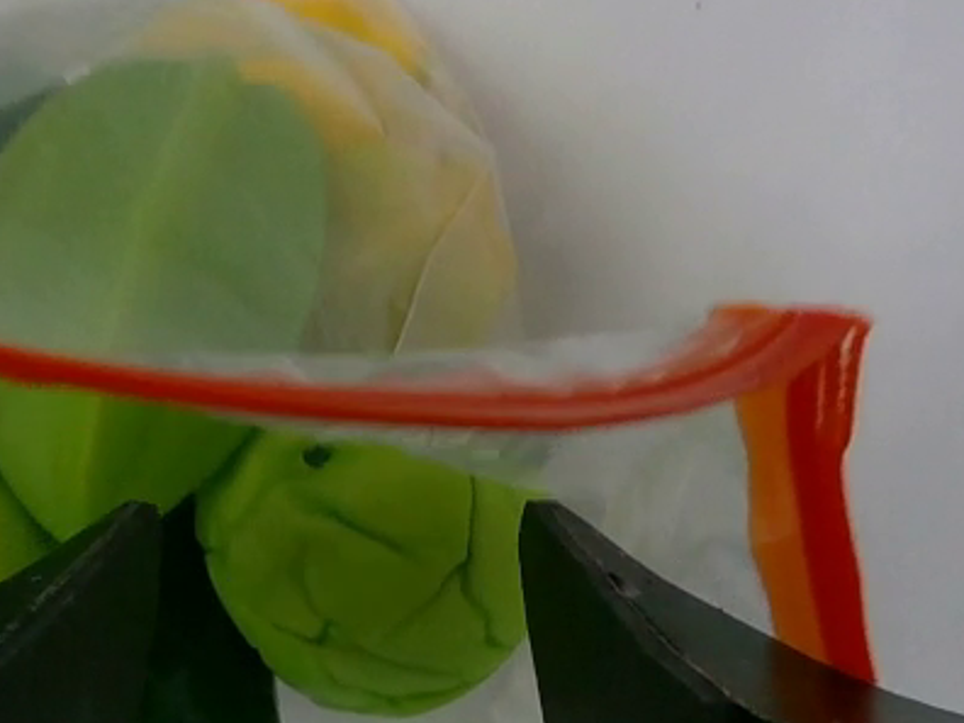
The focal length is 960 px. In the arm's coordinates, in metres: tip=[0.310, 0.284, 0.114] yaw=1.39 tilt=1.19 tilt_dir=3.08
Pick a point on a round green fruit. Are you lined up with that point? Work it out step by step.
Round green fruit: pixel (359, 558)
Going straight down, the gripper lands at: (364, 539)
Offset right in the picture: about -0.001 m
Offset up in the picture: about -0.003 m
Picture right, in the arm's axes = (cos(yaw), sin(yaw)) = (cos(1.39), sin(1.39)) = (0.180, 0.984)
Picture up, in the arm's axes = (-sin(yaw), cos(yaw)) = (-0.984, 0.180)
Move = offset right * picture right + offset up * picture up = -0.001 * (0.180, 0.984) + (-0.003) * (-0.984, 0.180) = (0.003, -0.002) m
Goal = tip + move = (0.310, 0.284) + (0.003, -0.002) = (0.313, 0.282) m
Length of the move = sqrt(0.003^2 + (-0.002)^2) = 0.004 m
Lined up (within 0.02 m)? 0.004 < 0.02, so yes
